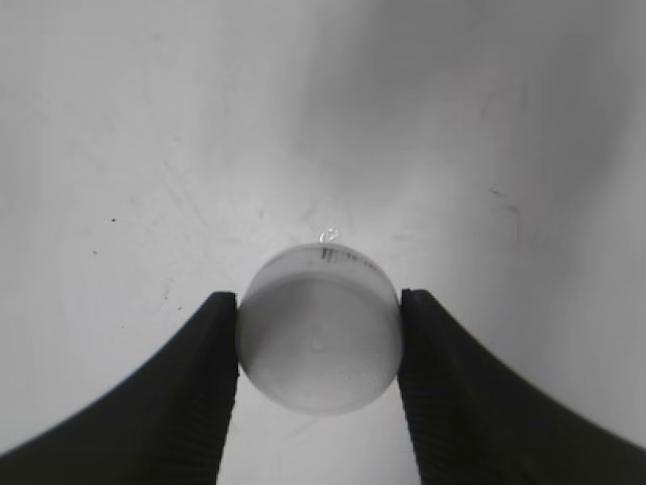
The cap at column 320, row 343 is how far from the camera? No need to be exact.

About 11 centimeters from the camera.

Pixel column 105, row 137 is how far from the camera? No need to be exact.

About 19 centimeters from the camera.

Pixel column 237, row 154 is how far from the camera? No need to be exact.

About 18 centimeters from the camera.

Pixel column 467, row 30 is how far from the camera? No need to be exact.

About 16 centimeters from the camera.

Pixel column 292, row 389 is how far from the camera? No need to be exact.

About 11 centimeters from the camera.

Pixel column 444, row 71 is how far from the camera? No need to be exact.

About 17 centimeters from the camera.

